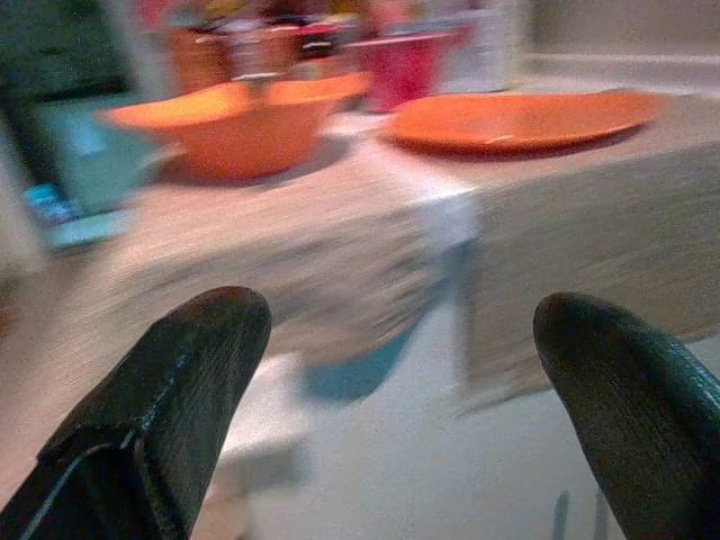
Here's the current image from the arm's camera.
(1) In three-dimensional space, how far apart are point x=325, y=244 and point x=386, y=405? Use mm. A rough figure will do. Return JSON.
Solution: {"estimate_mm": 167}
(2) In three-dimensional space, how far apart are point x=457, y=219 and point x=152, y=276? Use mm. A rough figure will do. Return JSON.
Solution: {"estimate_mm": 175}
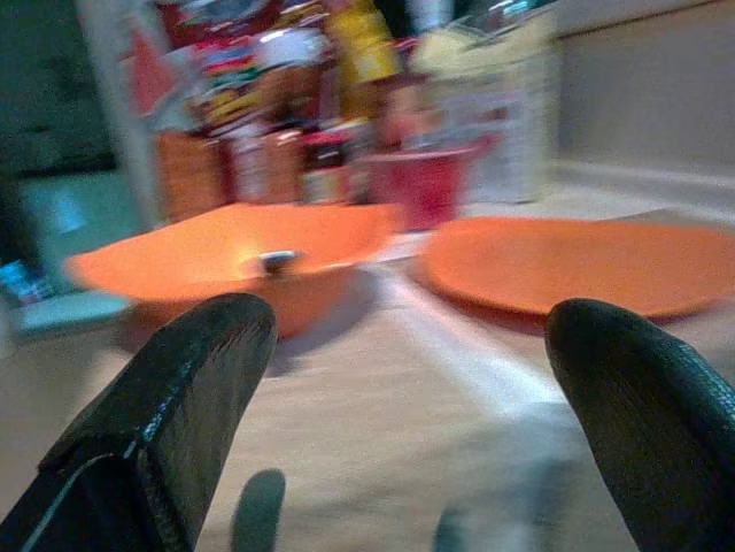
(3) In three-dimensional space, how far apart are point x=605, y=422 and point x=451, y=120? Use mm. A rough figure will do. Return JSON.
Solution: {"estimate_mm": 549}
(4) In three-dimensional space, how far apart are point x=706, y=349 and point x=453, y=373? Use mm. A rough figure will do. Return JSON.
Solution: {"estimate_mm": 130}
